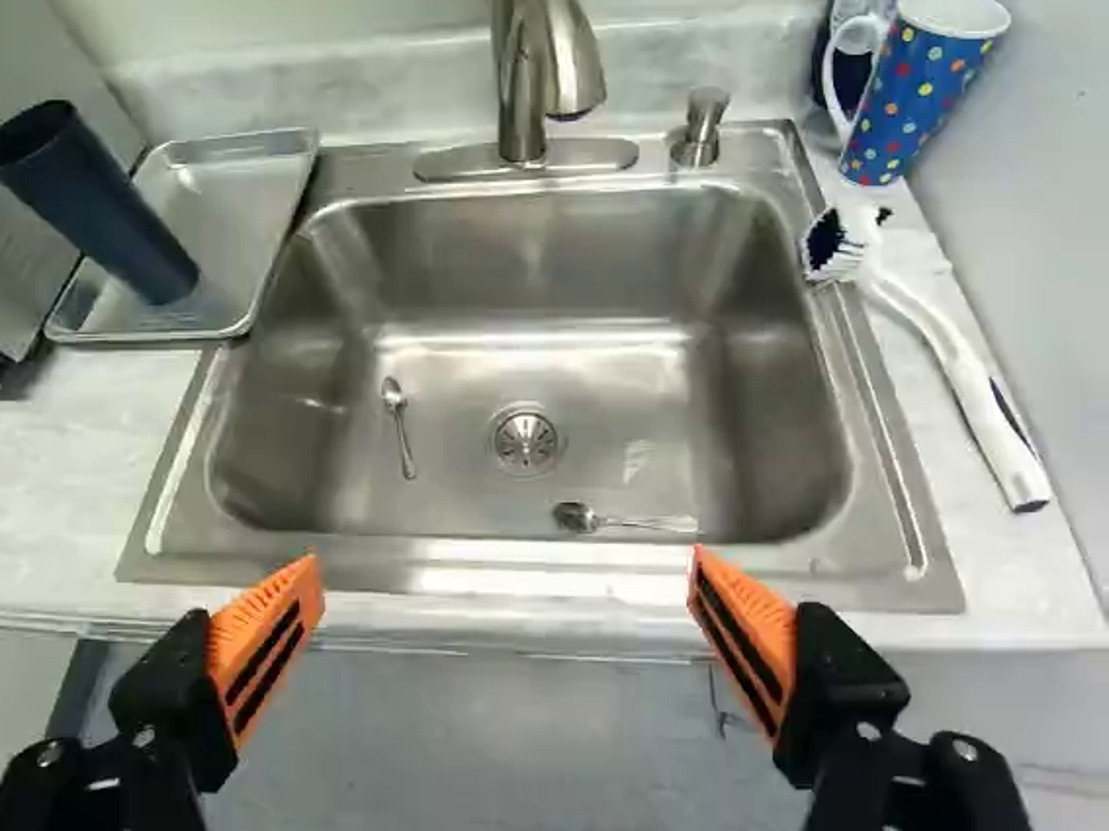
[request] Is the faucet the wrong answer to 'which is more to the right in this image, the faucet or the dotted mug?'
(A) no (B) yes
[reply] B
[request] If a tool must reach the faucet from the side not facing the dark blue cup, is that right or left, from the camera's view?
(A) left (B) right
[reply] B
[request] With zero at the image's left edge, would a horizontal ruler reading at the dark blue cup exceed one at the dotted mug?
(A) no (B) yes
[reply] A
